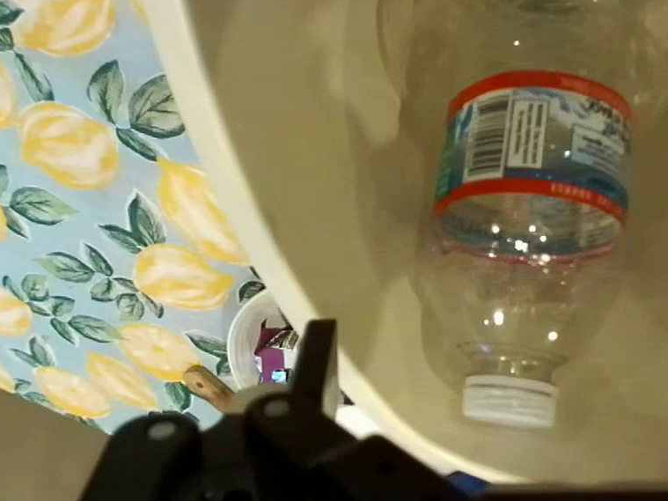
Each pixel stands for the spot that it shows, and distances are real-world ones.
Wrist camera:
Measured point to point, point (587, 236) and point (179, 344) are 0.461 m apart.
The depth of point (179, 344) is 0.575 m.
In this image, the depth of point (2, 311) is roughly 0.628 m.
